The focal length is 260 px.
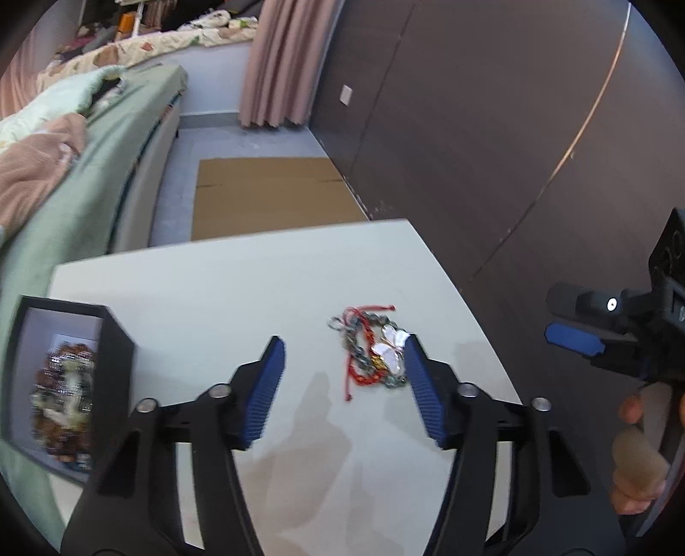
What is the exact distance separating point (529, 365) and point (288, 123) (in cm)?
182.6

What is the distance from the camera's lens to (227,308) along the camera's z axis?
204 mm

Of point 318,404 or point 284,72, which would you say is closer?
point 318,404

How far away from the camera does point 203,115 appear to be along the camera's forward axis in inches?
48.18

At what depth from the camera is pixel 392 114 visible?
2.717ft

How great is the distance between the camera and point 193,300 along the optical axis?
19.8 centimetres

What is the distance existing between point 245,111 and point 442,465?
1641 millimetres

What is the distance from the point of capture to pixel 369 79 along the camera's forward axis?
901 millimetres

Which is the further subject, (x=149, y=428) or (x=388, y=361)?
(x=388, y=361)

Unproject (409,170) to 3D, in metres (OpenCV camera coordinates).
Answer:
(0.225, -0.350, 0.816)

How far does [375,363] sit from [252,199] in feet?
3.08

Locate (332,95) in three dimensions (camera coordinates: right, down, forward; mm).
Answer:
(-59, -985, 1202)

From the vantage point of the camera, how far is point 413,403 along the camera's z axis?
0.634ft

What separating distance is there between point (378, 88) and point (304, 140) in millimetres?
669

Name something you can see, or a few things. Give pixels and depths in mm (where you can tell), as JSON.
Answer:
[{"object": "black jewelry box", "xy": [64, 385]}, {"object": "dark wardrobe wall", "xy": [492, 128], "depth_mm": 509}, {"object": "white table", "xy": [240, 291], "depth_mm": 217}]

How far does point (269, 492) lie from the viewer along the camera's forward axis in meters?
0.13

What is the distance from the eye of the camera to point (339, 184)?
3.899 feet

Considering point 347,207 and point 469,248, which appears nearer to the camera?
point 469,248
